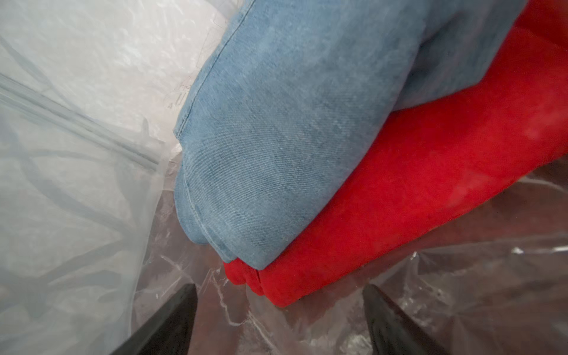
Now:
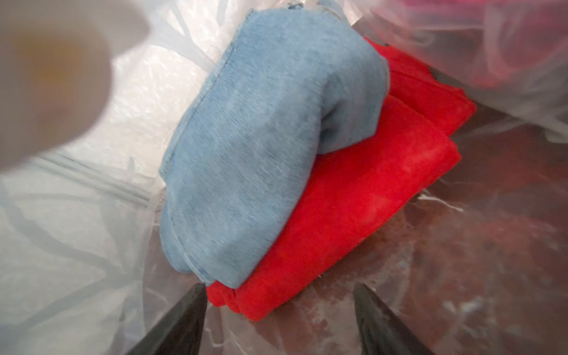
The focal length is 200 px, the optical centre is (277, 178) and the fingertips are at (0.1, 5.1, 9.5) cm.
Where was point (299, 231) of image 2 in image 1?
[349, 210]
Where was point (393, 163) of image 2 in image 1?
[507, 125]
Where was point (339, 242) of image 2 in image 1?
[404, 227]
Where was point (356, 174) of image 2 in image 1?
[443, 140]
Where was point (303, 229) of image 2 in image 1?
[354, 208]
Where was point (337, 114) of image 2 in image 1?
[439, 41]
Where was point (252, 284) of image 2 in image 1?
[281, 266]
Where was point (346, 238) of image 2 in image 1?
[415, 223]
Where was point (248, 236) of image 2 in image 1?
[281, 211]
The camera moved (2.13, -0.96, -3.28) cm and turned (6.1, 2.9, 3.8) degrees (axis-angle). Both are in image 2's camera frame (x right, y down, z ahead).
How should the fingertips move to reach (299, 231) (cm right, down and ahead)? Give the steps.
In image 1: (349, 210)
Lens distortion: small
Corrected for the turn = (349, 210) rotated by (-6.1, -2.9, -3.8) degrees = (342, 227)
Parallax in x = 342 - 299 = 43 px
Pixels from centre = 342 - 277 = 65 px
Depth = (focal length · move right - pixels from centre · move ahead) / parallax = (200 · 2.13 - 65 · (-3.28)) / 43 = (426 - (-213.2)) / 43 = 639.2 / 43 = 14.9 cm
Right of the camera ≈ 1.6 cm
Down from the camera ≈ 3.7 cm
Offset = (right, down, depth) - fingertips = (1.6, 3.7, 14.9) - (0.1, 5.1, 9.5) = (1.5, -1.4, 5.4) cm
Between the fingers? no
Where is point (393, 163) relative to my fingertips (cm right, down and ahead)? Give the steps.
In image 1: (507, 125)
Lens distortion: small
Corrected for the turn = (507, 125) rotated by (-6.1, -2.9, -3.8) degrees = (477, 136)
Parallax in x = 477 - 393 = 84 px
Pixels from centre = 477 - 277 = 200 px
Depth = (focal length · move right - pixels from centre · move ahead) / parallax = (200 · 2.13 - 200 · (-3.28)) / 84 = (426 - (-656)) / 84 = 1082 / 84 = 12.9 cm
Right of the camera = (x - centre x) · depth / focal length = (393 - 277) · 12.9 / 200 = 7.5 cm
Down from the camera = (y - centre y) · depth / focal length = (163 - 178) · 12.9 / 200 = -1.0 cm
Offset = (right, down, depth) - fingertips = (7.5, -1.0, 12.9) - (0.1, 5.1, 9.5) = (7.4, -6.1, 3.4) cm
Between the fingers? no
